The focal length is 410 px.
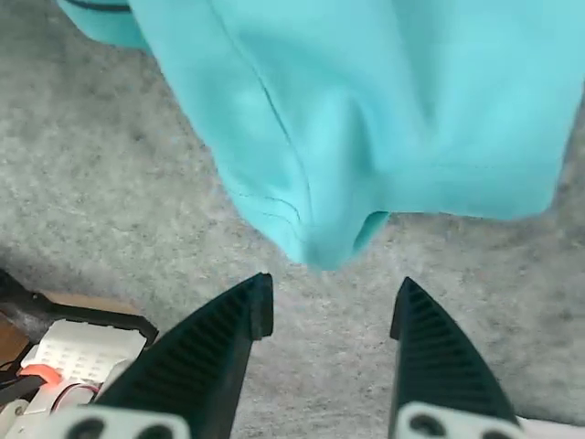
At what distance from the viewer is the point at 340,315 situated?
0.687ft

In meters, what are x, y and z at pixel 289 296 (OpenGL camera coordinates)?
(-0.006, -0.039, -0.207)

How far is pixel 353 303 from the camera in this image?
0.20 metres

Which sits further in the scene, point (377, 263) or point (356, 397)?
point (356, 397)

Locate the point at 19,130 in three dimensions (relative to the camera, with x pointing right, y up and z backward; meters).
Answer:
(-0.117, 0.037, -0.171)

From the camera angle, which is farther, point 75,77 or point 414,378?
point 75,77

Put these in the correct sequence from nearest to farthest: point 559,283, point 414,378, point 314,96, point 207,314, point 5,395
point 414,378 < point 207,314 < point 314,96 < point 559,283 < point 5,395

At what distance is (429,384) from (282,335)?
148 millimetres

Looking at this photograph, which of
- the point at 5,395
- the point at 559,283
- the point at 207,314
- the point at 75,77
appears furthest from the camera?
the point at 5,395

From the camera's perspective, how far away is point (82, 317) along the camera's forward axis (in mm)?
243

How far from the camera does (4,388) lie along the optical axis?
0.25 metres

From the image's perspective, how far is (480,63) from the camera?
124 millimetres

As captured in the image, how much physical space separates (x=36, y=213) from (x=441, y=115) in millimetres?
187

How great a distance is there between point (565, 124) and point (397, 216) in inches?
2.56

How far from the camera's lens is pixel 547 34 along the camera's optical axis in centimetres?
11.9

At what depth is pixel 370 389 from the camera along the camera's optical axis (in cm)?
24.2

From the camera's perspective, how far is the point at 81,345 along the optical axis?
0.24 metres

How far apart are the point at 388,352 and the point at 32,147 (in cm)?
19.5

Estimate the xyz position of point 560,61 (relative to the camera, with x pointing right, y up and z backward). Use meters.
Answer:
(0.077, 0.047, -0.122)

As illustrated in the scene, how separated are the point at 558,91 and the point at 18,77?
0.19 m

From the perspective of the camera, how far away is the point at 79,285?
0.23 m

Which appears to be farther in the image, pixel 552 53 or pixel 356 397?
pixel 356 397

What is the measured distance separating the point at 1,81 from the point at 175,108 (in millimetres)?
70
